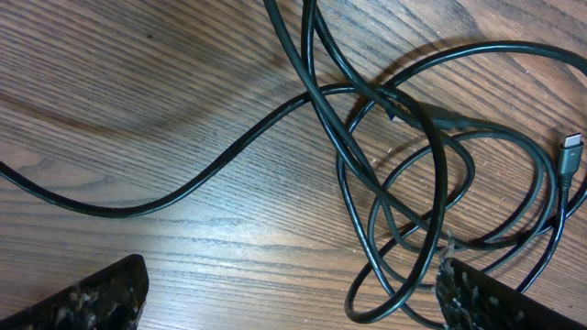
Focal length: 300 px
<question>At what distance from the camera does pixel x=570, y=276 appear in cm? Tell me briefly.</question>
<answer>Pixel x=570, y=276 is at a depth of 24.7 cm.</answer>
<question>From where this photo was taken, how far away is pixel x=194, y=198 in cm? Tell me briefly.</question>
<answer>The depth of pixel x=194, y=198 is 18.1 cm.</answer>
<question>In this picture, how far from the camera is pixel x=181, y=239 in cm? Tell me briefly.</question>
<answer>Pixel x=181, y=239 appears at a camera distance of 19.5 cm.</answer>
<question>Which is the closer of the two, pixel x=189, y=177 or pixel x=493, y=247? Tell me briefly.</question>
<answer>Looking at pixel x=189, y=177 and pixel x=493, y=247, the camera sits closer to pixel x=189, y=177.</answer>
